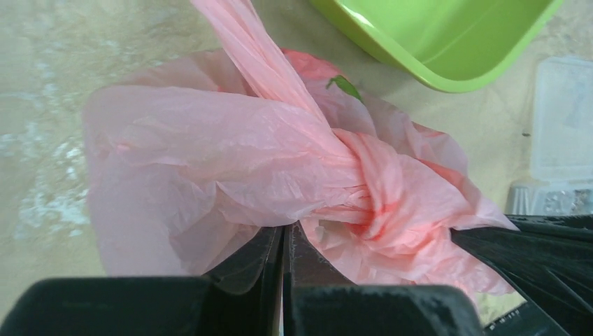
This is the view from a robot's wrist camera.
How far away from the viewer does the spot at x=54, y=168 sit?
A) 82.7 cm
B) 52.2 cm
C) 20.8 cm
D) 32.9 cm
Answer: C
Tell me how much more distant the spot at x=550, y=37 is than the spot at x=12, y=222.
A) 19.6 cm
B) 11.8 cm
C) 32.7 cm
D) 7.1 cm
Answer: B
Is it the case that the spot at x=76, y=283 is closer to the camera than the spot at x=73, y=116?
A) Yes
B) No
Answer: A
